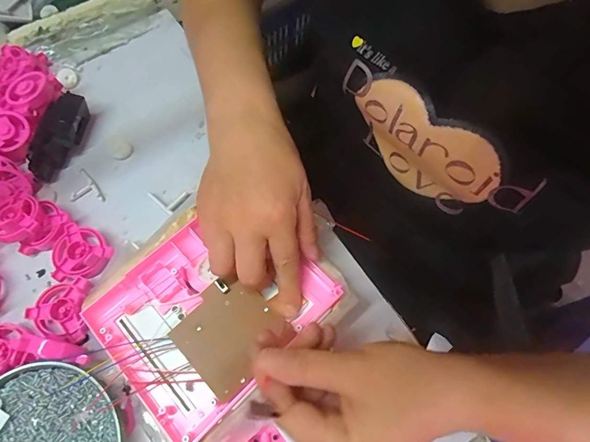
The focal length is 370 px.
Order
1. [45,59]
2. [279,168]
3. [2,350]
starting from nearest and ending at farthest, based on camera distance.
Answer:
[279,168] < [2,350] < [45,59]

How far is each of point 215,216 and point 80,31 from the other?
0.363 m

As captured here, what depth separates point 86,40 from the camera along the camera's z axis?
1.482ft

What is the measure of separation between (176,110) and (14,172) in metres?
0.177

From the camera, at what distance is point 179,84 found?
0.435 m

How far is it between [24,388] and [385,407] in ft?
0.896

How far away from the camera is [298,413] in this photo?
20.9 centimetres

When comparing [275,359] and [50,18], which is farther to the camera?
[50,18]

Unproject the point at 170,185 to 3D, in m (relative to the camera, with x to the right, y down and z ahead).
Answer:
(-0.130, -0.037, 0.381)

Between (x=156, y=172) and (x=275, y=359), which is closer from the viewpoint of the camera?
(x=275, y=359)

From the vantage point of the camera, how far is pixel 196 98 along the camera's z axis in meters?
0.425

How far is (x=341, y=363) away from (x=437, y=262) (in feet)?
0.853

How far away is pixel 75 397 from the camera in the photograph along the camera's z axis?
0.283m

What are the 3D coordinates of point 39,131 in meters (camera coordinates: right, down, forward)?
(-0.259, -0.091, 0.361)

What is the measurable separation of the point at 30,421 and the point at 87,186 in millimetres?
214

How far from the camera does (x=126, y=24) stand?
0.467 metres

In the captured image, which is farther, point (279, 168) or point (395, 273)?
point (395, 273)

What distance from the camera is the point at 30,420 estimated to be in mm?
273

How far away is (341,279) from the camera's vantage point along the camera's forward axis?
306mm

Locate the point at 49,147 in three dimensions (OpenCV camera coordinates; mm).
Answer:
(-255, -76, 370)

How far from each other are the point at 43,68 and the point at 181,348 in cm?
38.3

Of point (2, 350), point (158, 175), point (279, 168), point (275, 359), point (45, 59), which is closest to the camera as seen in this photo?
point (275, 359)

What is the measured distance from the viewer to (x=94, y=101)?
0.419m
